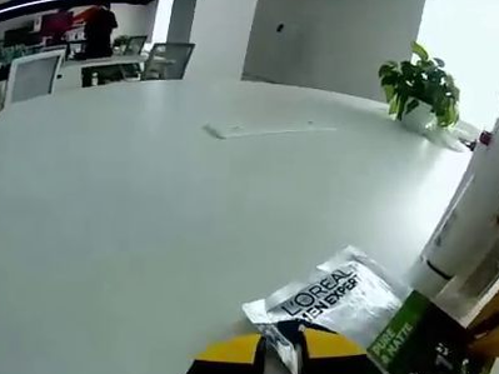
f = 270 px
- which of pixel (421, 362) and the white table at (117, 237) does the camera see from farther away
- I think the white table at (117, 237).
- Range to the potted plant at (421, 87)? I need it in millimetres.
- Looks like 790 millimeters.
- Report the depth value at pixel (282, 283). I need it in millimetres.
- The depth is 160 millimeters.
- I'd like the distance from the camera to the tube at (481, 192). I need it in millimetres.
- Its depth is about 110 millimeters.
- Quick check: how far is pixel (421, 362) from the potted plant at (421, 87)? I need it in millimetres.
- The distance is about 999 millimeters.
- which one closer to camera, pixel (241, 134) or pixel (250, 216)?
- It's pixel (250, 216).
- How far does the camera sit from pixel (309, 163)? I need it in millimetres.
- Its depth is about 342 millimeters.
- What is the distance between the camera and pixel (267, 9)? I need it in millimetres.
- Maybe 3040 millimeters.
